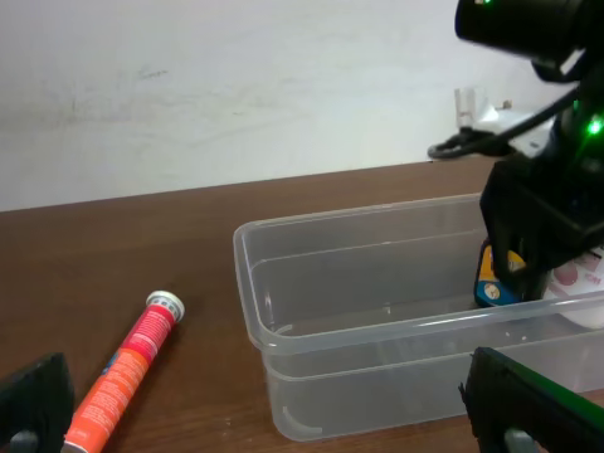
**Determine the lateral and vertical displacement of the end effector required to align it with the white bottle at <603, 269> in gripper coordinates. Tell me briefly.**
Move the gripper 23.9cm to the right and 8.4cm down.

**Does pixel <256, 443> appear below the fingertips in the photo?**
Yes.

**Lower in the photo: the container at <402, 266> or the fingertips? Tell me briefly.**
The fingertips are lower in the photo.

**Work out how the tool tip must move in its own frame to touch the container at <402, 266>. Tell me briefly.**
You'd move 11.1cm to the right, 11.2cm down and 23.2cm forward.

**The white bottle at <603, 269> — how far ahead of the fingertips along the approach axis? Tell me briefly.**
About 17.9cm along the axis.

